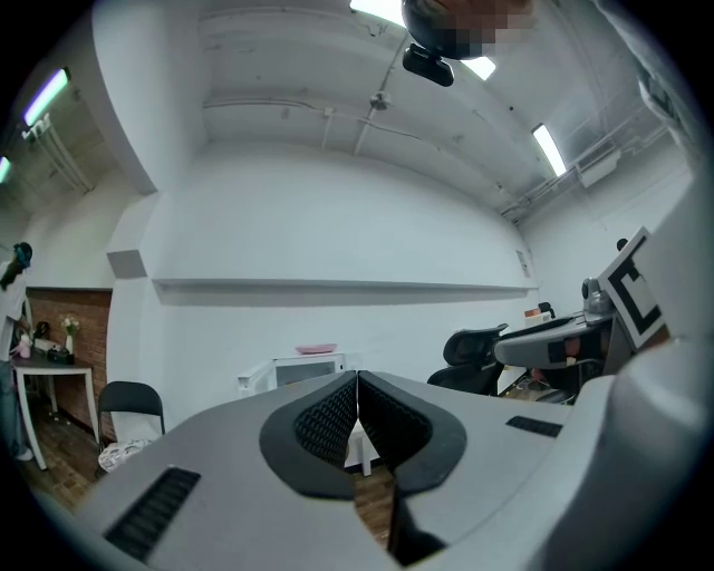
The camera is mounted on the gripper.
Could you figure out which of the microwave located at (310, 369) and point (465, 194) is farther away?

point (465, 194)

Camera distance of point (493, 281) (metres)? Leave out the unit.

1.856

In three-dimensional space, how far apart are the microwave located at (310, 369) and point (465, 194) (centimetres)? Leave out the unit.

324.9

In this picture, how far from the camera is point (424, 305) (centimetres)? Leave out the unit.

154.4

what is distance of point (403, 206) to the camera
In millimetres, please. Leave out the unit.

1646

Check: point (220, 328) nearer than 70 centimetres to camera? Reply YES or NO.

NO

